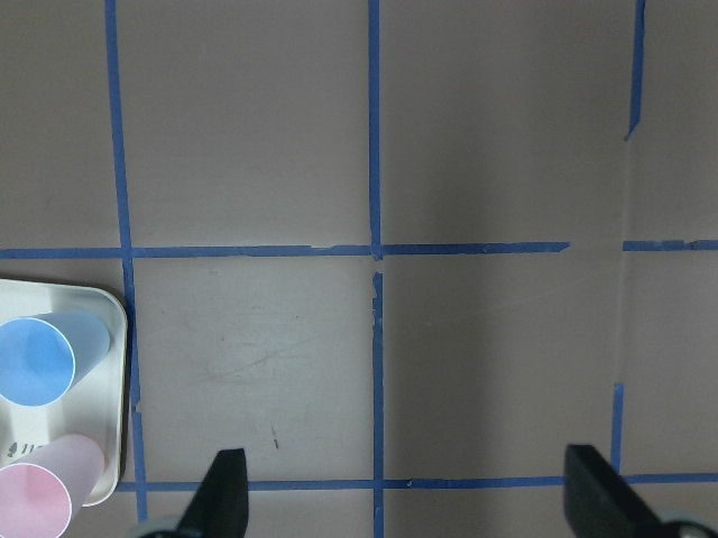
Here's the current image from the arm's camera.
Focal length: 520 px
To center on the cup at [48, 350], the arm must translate left.
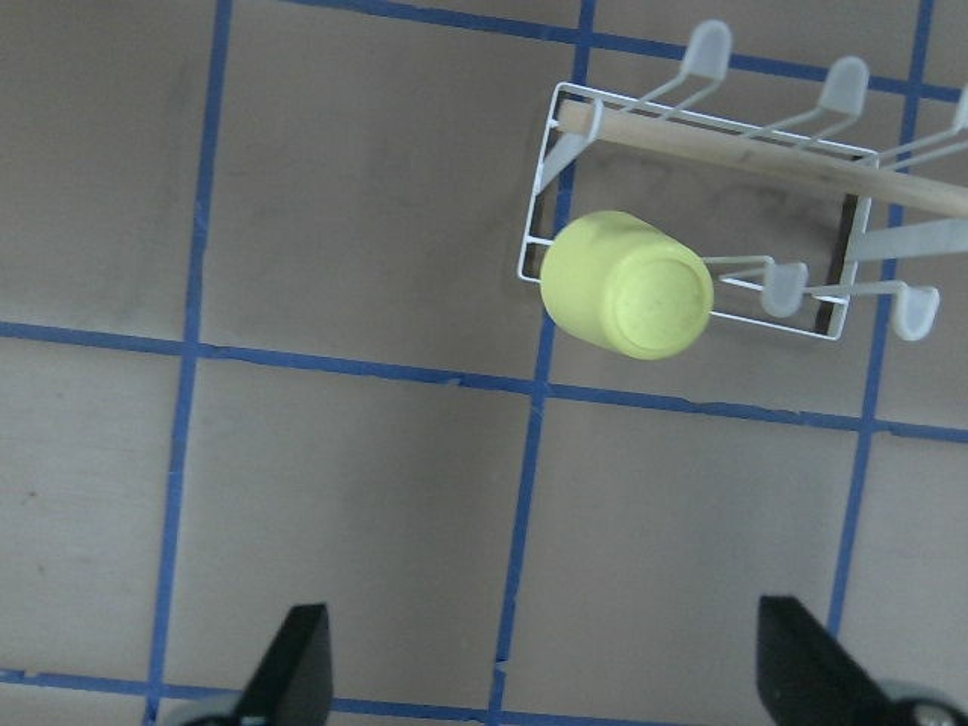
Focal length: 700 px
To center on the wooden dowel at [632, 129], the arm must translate right.
